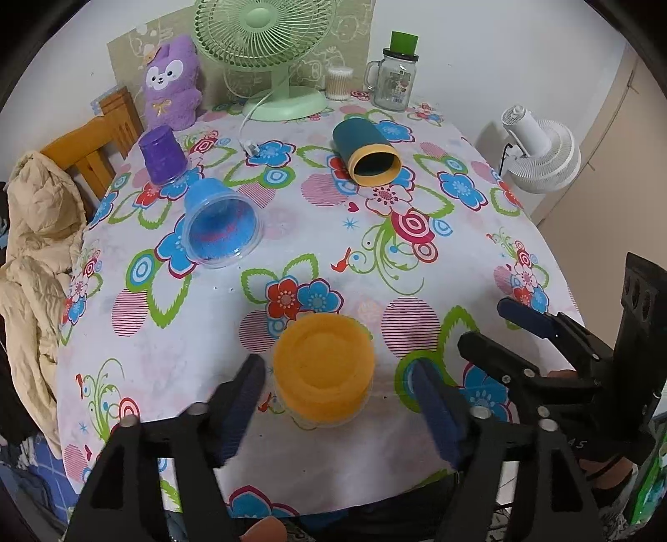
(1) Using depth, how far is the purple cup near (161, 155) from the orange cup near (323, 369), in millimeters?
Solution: 354 mm
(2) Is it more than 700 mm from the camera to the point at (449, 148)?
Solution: no
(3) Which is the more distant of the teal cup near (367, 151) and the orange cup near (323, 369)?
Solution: The teal cup is farther.
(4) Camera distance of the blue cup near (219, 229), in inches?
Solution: It's about 10.0 in away.
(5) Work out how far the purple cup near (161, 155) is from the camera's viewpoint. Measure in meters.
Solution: Roughly 0.259 m.
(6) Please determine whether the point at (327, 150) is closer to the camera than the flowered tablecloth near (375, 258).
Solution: no
